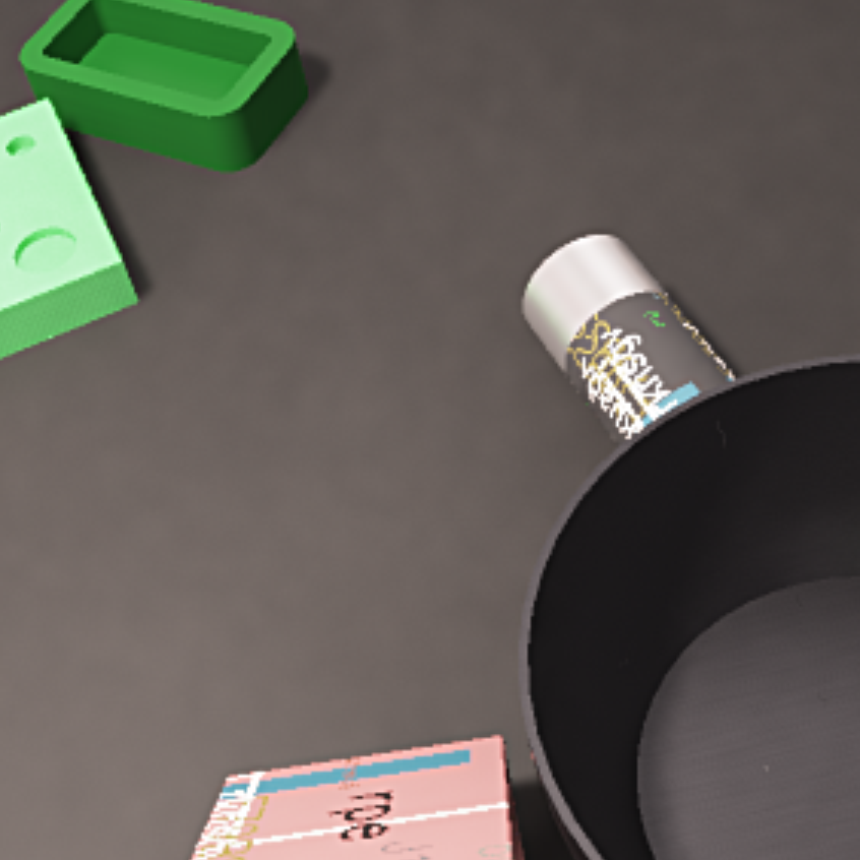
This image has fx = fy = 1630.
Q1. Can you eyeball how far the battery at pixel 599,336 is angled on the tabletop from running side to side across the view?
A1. 65 deg

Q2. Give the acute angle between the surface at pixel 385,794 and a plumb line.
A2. 45 deg

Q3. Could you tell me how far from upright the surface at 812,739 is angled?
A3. 90 deg

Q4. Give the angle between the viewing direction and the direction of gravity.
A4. 39 deg

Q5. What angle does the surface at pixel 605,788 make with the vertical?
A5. 34 deg

